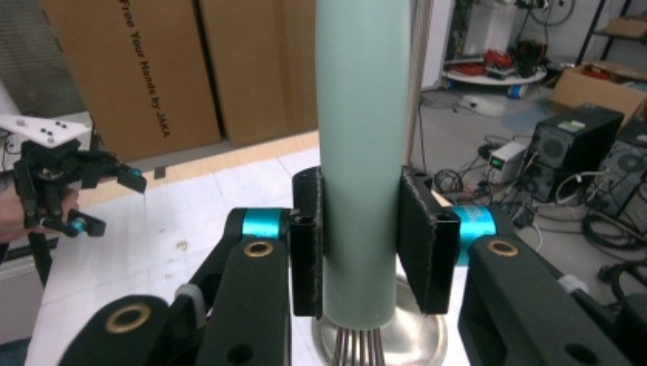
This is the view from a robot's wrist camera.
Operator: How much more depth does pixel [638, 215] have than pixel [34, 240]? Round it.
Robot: roughly 0.9 metres
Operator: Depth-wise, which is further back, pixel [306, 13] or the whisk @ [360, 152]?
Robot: pixel [306, 13]
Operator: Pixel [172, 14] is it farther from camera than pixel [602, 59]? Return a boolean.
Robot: false
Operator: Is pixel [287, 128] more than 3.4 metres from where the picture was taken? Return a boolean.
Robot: false
